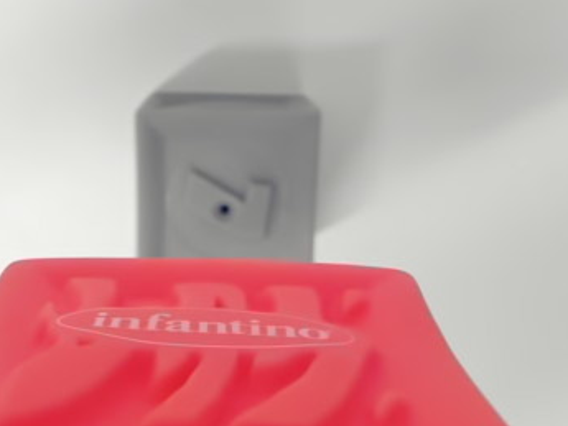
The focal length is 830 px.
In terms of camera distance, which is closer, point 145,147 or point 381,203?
point 145,147

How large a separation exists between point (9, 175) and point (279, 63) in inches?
4.10

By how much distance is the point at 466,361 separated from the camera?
0.32m

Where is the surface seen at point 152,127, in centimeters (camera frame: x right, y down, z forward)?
(-3.9, -2.5, 24.4)

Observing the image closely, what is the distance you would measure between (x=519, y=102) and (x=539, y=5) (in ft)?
0.10

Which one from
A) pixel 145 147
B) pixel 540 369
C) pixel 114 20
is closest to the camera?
pixel 145 147

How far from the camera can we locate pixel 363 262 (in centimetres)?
31.1

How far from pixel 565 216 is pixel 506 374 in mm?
64

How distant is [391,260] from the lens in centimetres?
31.2

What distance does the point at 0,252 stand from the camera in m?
0.30

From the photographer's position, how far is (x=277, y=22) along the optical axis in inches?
11.40

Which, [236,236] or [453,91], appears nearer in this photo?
[236,236]

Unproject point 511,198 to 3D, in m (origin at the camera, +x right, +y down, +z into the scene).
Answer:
(0.081, -0.005, 0.308)

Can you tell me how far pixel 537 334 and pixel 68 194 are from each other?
18.3cm

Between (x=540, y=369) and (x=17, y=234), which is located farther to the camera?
(x=540, y=369)

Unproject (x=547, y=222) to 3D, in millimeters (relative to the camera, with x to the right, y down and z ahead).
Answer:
(95, 4, 311)

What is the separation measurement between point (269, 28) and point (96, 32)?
0.06 meters

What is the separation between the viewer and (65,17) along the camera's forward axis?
11.21 inches

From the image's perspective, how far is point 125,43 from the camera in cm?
28.8

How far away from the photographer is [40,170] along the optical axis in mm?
296

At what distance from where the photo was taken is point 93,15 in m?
0.28

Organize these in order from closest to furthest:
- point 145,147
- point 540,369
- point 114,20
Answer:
point 145,147 < point 114,20 < point 540,369

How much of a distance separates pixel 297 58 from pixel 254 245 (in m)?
0.07
